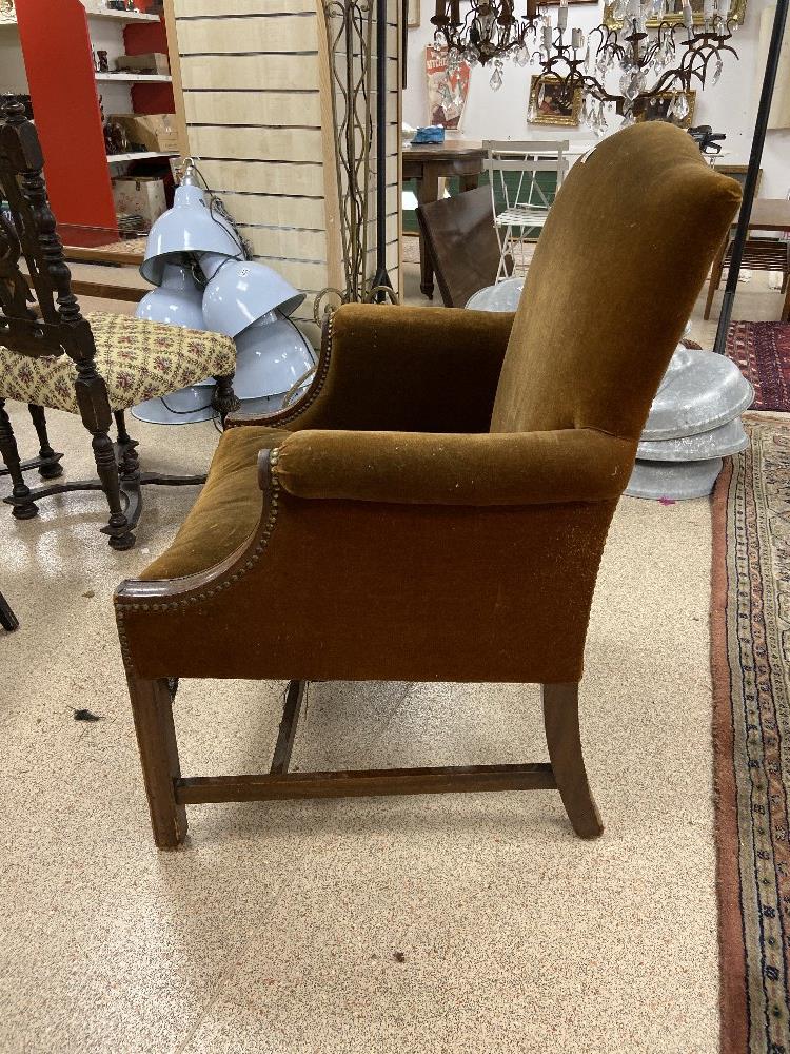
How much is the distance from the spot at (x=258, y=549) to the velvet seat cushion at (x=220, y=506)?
approximately 0.29 metres
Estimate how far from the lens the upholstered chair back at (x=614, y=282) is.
approximately 1.38 metres
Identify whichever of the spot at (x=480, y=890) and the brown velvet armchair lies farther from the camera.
the spot at (x=480, y=890)
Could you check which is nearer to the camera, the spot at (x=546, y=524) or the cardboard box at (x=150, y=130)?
the spot at (x=546, y=524)
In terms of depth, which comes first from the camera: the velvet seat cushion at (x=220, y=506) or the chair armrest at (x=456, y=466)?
the chair armrest
